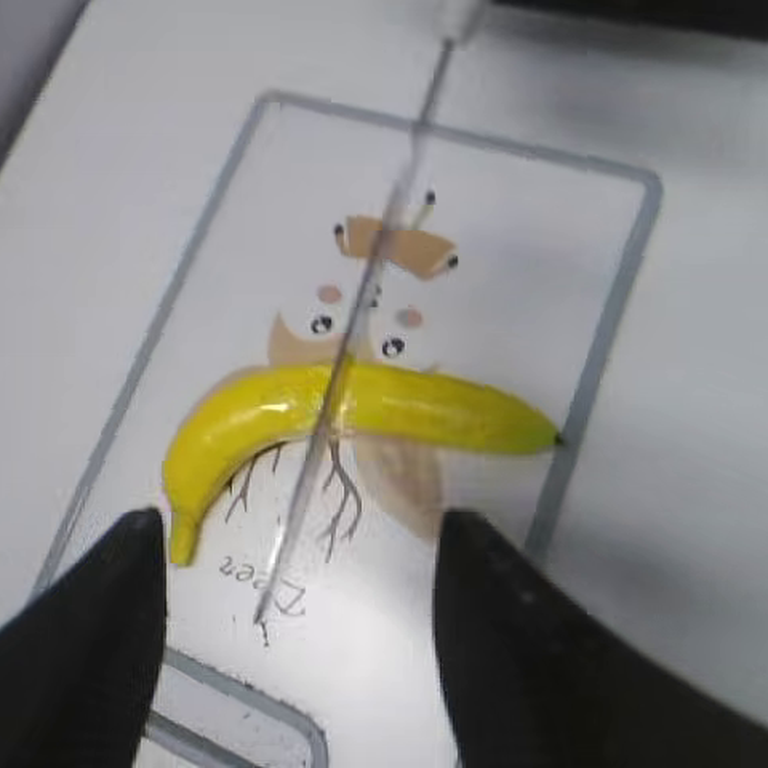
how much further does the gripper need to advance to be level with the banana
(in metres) 0.237
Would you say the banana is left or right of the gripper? left
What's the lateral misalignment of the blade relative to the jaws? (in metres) right: 0.029
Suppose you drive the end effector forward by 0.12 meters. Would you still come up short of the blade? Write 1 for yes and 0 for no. 1
